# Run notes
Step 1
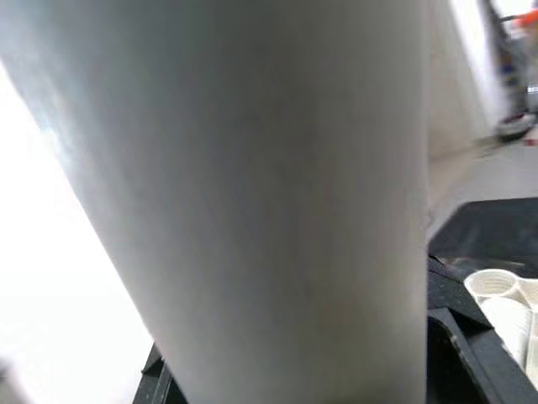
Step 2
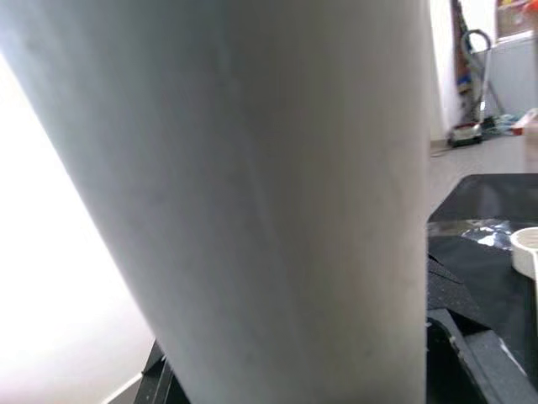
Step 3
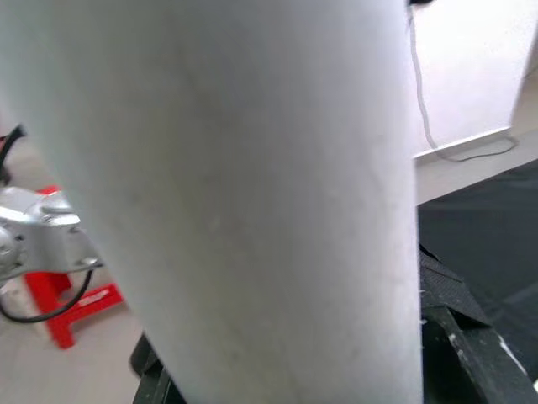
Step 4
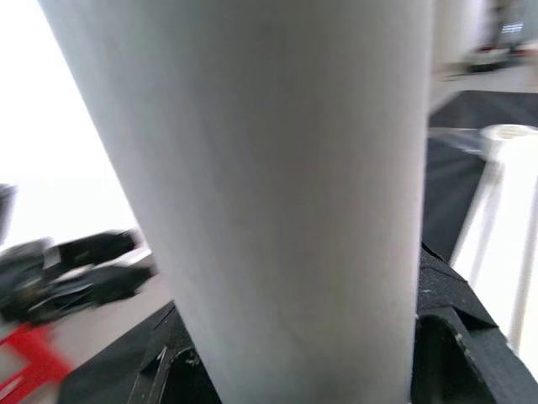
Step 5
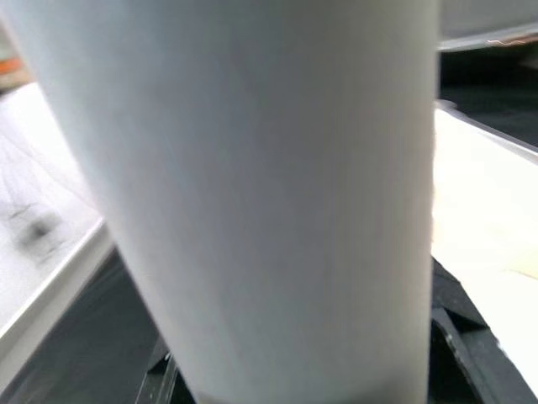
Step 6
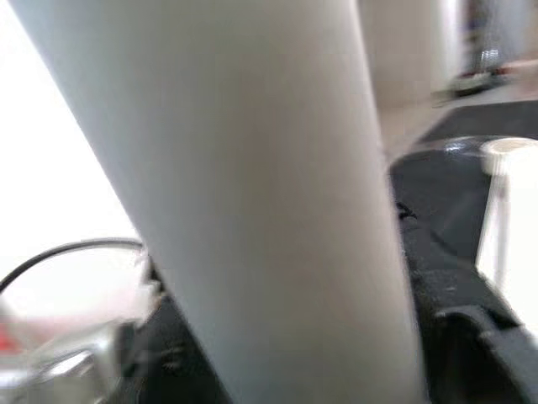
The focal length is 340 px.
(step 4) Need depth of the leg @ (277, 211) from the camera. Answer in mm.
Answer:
The depth is 46 millimeters.
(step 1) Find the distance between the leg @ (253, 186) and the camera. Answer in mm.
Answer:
I'd say 46 millimeters.
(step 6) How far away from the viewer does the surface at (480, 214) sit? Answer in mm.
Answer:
It's 407 millimeters away.
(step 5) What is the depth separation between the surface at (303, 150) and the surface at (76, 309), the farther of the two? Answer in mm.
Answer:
Around 299 millimeters deeper.
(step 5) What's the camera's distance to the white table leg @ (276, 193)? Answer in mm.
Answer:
It's about 46 millimeters away.
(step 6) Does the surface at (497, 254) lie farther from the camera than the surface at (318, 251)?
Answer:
Yes.
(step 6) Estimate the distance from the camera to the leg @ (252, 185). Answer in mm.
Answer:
Looks like 48 millimeters.
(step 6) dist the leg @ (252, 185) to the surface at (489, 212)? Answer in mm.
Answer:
My estimate is 438 millimeters.
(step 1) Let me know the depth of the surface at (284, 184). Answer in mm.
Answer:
The surface at (284, 184) sits about 46 millimeters away.
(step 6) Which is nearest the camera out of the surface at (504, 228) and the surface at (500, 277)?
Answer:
That's the surface at (500, 277).
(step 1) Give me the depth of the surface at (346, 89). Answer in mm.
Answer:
That's 43 millimeters.
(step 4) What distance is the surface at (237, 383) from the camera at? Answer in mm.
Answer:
It's roughly 62 millimeters from the lens.
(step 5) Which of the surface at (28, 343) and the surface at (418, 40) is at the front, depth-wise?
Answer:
The surface at (418, 40) is in front.
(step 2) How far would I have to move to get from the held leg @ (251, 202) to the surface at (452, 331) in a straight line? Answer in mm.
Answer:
Estimated: 48 millimeters.
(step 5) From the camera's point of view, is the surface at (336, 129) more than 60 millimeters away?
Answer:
No.
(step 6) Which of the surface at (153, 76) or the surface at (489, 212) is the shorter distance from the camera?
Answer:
It's the surface at (153, 76).
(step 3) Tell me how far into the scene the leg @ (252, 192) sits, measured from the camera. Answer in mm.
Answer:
I'd say 46 millimeters.
